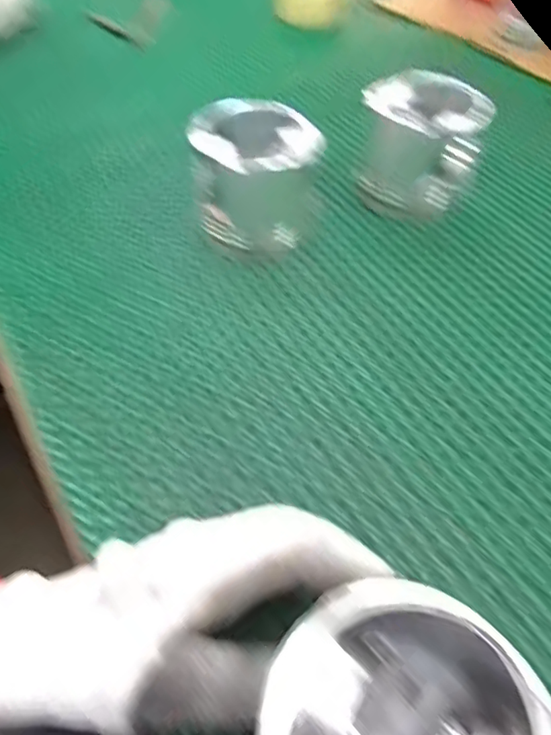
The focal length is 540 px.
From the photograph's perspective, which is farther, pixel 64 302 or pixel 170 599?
pixel 64 302

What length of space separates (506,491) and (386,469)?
71mm

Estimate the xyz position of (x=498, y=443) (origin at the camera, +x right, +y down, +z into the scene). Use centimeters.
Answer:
(13.9, 4.7, 33.7)

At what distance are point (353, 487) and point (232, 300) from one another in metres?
0.171

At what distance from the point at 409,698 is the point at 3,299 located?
37.3 cm

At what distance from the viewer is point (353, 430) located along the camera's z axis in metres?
0.342

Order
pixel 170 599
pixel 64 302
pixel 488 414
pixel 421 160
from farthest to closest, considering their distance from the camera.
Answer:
pixel 421 160 → pixel 64 302 → pixel 488 414 → pixel 170 599

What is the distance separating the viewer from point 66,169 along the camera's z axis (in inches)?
20.13

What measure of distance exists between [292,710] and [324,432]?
179 mm

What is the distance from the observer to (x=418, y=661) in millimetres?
220

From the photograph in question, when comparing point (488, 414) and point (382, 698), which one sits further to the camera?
point (488, 414)

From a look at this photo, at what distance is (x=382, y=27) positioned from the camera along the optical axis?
2.368 ft

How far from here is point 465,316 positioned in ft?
1.341

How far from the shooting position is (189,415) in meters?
0.351

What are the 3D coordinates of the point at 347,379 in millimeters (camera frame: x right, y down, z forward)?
(49, 8, 365)

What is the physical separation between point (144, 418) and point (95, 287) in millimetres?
125

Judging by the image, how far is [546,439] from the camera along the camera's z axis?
1.109 feet

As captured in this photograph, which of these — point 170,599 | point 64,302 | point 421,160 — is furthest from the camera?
point 421,160

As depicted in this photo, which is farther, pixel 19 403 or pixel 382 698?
pixel 19 403

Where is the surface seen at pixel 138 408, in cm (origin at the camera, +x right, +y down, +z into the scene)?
(-8.9, 2.7, 35.1)

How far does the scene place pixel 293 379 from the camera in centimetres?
36.8

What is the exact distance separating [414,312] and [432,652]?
0.822ft

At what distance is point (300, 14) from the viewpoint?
2.484 feet
